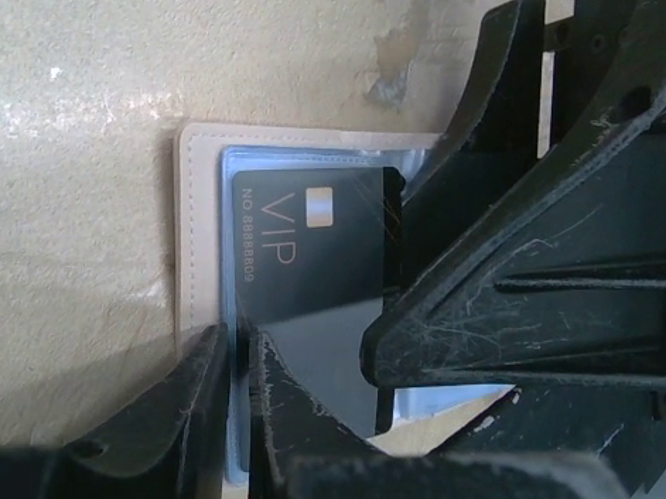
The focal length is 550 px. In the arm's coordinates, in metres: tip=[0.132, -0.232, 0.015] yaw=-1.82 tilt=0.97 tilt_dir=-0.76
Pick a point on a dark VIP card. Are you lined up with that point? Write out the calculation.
Dark VIP card: at (308, 253)
Going straight down, the gripper lands at: (223, 337)
Gap right in the picture ≈ 0.022 m
Gap up in the picture ≈ 0.023 m
Picture right, in the arm's axes = (cos(yaw), sin(yaw)) = (cos(-1.82), sin(-1.82)) = (-0.247, -0.969)
Picture up, in the arm's axes = (-sin(yaw), cos(yaw)) = (0.969, -0.247)
Move = gap right × picture right + gap up × picture up = 0.022 × (-0.247, -0.969) + 0.023 × (0.969, -0.247) = (0.017, -0.027) m
New position = tip + move = (0.132, -0.232) + (0.017, -0.027) = (0.149, -0.259) m
Distance to move = √(0.017² + (-0.027)²) = 0.032 m
Lined up (within 0.02 m)? 0.032 ≥ 0.02, so no
